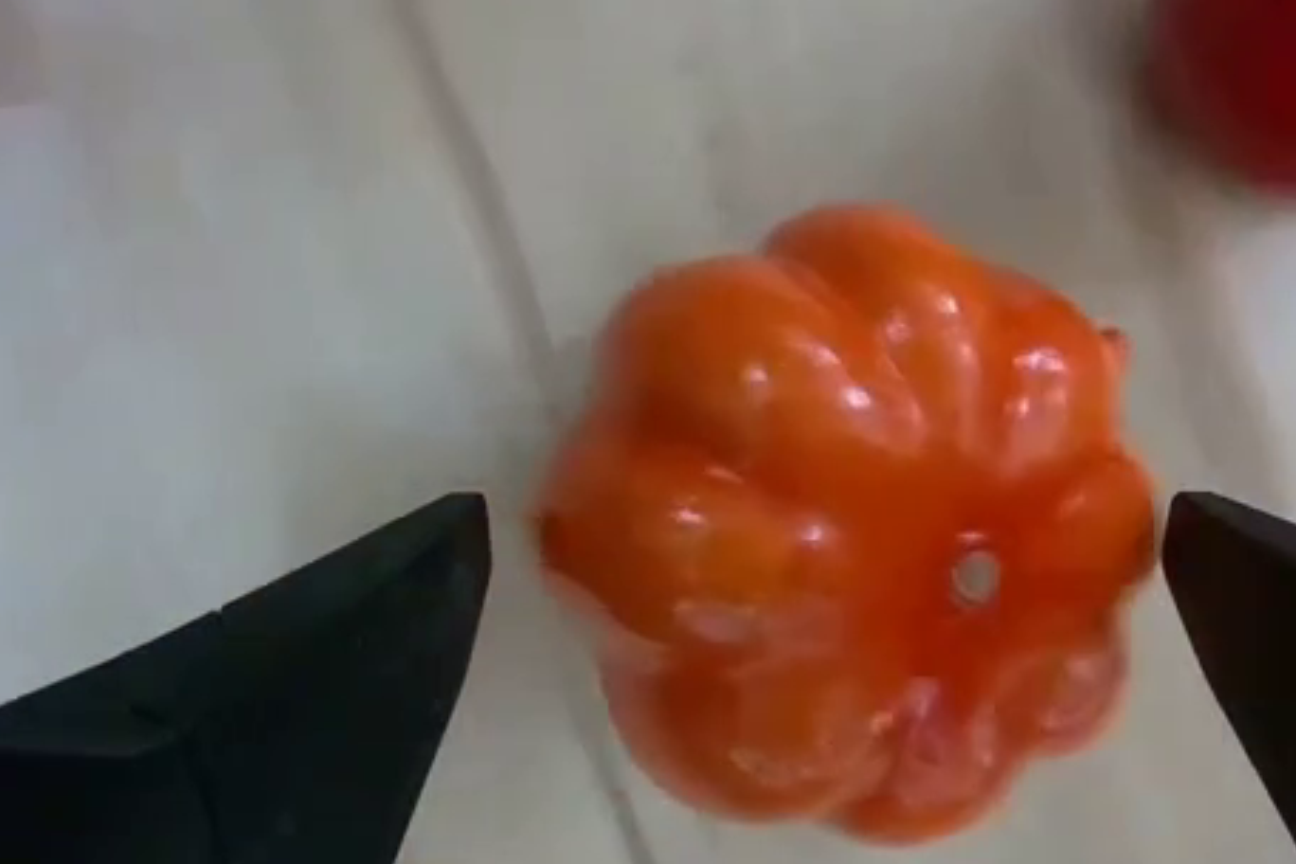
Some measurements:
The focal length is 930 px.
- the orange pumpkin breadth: 68 mm.
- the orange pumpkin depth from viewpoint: 98 mm.
